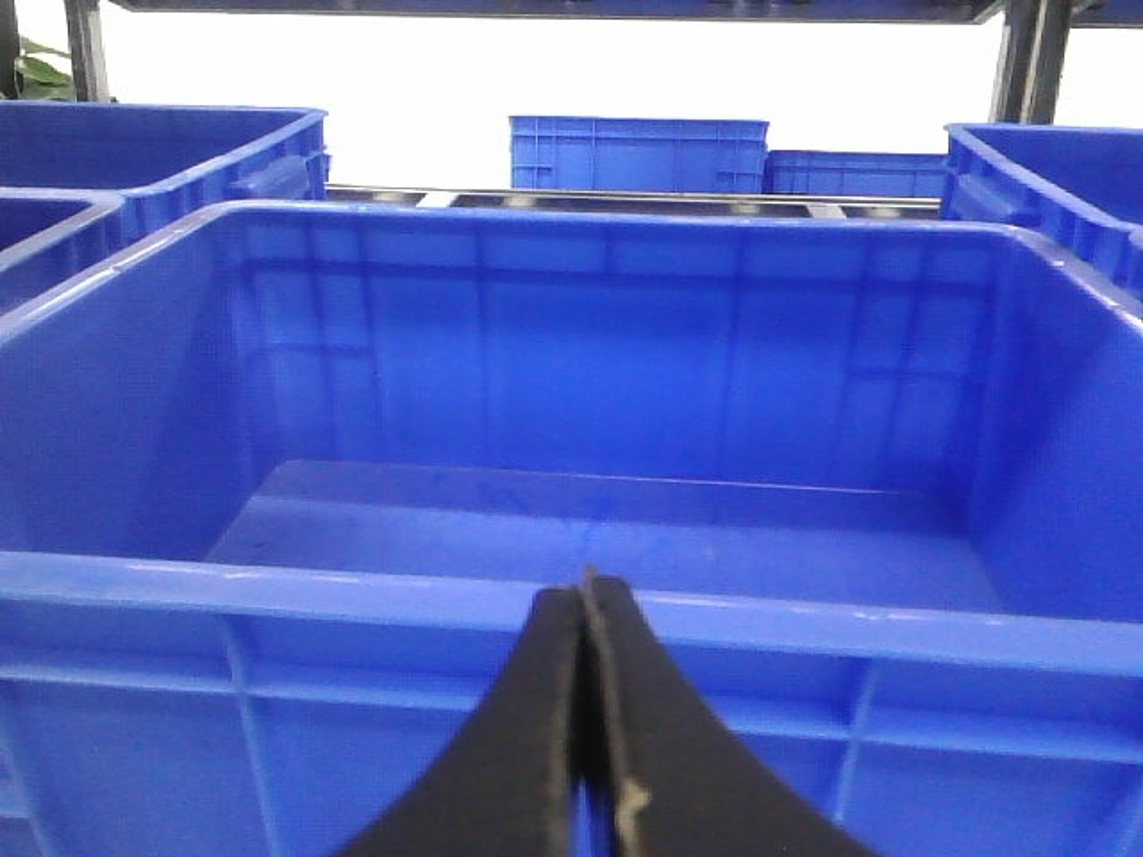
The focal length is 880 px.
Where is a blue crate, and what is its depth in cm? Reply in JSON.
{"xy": [565, 152], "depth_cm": 149.2}
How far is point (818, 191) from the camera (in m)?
1.78
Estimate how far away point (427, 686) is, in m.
0.20
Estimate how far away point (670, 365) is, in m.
0.49
